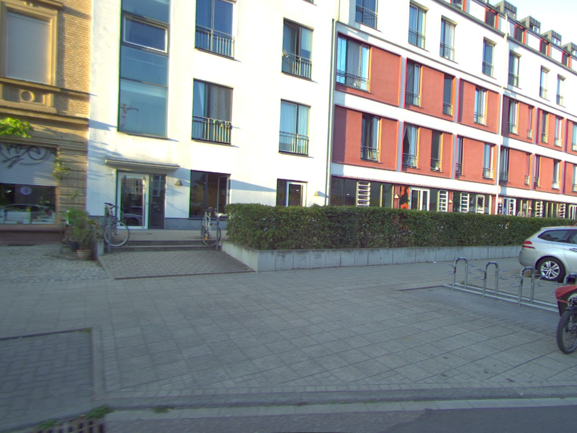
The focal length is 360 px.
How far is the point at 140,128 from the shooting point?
13762 mm

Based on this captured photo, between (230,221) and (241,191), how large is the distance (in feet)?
16.7

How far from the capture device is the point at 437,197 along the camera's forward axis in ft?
75.1

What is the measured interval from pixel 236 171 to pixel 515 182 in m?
22.3

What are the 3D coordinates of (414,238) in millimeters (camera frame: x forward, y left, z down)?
(11512, -4194, 701)

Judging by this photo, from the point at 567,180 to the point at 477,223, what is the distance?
25.0 meters

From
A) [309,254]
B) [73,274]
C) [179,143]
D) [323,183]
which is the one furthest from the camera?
[323,183]

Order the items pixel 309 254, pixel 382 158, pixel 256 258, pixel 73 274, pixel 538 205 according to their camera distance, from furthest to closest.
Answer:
pixel 538 205 > pixel 382 158 > pixel 309 254 > pixel 256 258 > pixel 73 274

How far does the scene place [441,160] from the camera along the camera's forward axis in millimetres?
22003

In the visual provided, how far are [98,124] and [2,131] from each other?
8.76 ft

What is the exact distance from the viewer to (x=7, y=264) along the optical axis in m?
8.17

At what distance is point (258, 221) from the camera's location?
9.13 metres

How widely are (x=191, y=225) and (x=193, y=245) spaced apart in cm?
411

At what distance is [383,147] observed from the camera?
19586mm

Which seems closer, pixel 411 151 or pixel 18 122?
pixel 18 122

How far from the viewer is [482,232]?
43.6ft

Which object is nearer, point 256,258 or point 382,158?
point 256,258

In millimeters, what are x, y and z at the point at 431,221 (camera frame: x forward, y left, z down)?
(11858, -4908, 172)

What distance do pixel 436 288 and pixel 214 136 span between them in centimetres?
1098

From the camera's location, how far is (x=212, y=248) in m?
11.0

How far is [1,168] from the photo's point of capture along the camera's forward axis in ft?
39.9

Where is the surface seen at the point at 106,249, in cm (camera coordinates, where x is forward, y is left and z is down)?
(963, 474, 84)

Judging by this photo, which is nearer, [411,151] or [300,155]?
[300,155]
